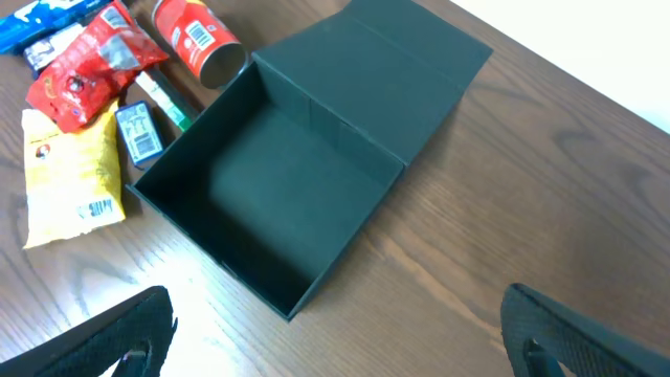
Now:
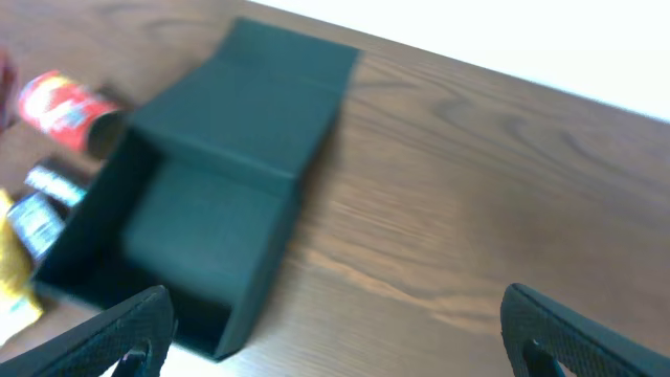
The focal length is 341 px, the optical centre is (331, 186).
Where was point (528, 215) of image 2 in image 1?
[623, 276]
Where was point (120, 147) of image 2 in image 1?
[241, 81]
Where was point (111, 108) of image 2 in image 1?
[236, 39]
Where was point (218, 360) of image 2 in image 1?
[288, 321]
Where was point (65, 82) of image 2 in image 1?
[196, 1]
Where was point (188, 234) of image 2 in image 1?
[274, 185]
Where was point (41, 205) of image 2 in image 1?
[146, 115]
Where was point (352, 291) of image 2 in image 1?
[419, 293]
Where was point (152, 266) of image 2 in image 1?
[232, 205]
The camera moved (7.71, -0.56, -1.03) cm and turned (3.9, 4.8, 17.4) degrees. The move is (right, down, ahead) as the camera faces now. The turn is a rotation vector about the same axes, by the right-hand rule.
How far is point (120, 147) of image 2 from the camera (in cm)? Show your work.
Match in image 1: (241, 81)
Lens distortion: small
Without the rotation = (241, 81) rotated by (-3.9, -4.8, -17.4) degrees = (187, 139)
Shift in x = 187 - 120 = 67 px
Pixels from centre = 187 - 331 = -144 px
Depth = (focal length * move right - pixels from centre * move ahead) / shift = (341 * 7.71 - (-144) * (-1.03)) / 67 = (2629.11 - 148.32) / 67 = 2480.79 / 67 = 37.0 cm
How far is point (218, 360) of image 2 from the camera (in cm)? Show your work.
Match in image 1: (288, 321)
Lens distortion: small
Without the rotation = (288, 321) rotated by (-3.9, -4.8, -17.4) degrees = (305, 361)
Shift in x = 305 - 218 = 87 px
Pixels from centre = 305 - 331 = -26 px
Depth = (focal length * move right - pixels from centre * move ahead) / shift = (341 * 7.71 - (-26) * (-1.03)) / 87 = (2629.11 - 26.78) / 87 = 2602.33 / 87 = 29.9 cm
